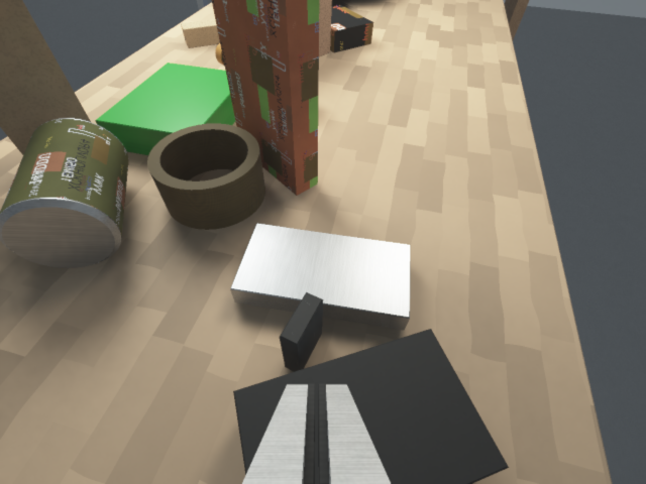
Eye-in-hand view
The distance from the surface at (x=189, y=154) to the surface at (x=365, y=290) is 9 inches.
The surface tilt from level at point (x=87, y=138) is 35 degrees.
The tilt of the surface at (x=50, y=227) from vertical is 0 degrees.
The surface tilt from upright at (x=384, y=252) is 90 degrees.
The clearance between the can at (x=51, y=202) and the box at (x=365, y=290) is 4 inches.
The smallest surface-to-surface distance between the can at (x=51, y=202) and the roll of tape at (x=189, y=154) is 1 inch.
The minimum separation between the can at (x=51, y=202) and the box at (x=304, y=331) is 6 inches.
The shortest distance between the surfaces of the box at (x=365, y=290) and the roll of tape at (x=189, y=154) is 1 inch.
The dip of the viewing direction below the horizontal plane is 51 degrees.
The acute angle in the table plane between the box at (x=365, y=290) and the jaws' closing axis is 10 degrees.
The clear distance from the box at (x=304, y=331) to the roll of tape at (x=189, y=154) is 5 inches.
